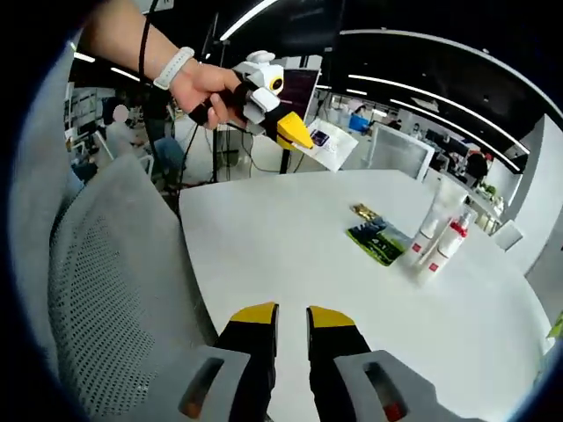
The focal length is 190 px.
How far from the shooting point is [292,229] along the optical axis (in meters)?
0.347

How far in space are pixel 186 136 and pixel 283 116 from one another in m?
1.558

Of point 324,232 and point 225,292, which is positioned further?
point 324,232

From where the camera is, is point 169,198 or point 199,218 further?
point 169,198

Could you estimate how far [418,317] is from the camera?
0.216 metres

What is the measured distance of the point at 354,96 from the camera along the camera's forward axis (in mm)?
4706

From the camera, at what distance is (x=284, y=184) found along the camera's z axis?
49.5 centimetres

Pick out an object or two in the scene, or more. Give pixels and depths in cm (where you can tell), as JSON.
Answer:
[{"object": "white round table", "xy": [290, 255], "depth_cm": 29.1}, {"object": "grey mesh chair", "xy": [106, 290]}, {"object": "small gold sachet", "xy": [363, 211], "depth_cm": 45.0}]

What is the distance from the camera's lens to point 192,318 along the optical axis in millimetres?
179

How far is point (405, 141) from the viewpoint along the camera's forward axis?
36.82 inches

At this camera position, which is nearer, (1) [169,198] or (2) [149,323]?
(2) [149,323]

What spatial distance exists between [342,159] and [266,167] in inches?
72.96

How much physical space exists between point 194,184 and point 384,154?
1568mm

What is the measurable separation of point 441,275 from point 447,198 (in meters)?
0.181

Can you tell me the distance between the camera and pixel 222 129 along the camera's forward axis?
144.1 centimetres

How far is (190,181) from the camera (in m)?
1.493

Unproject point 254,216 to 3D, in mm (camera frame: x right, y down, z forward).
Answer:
(-75, -6, 357)

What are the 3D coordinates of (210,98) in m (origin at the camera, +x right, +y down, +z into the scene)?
(-0.115, -0.171, 0.201)
